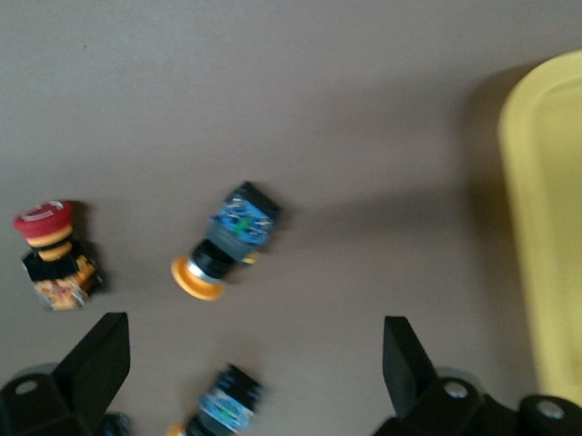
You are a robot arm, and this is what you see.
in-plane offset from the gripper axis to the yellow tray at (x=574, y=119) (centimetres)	right 18.6, then up 7.7
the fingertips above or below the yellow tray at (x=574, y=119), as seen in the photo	below
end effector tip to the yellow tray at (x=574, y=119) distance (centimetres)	22.9
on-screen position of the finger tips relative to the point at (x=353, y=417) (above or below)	above
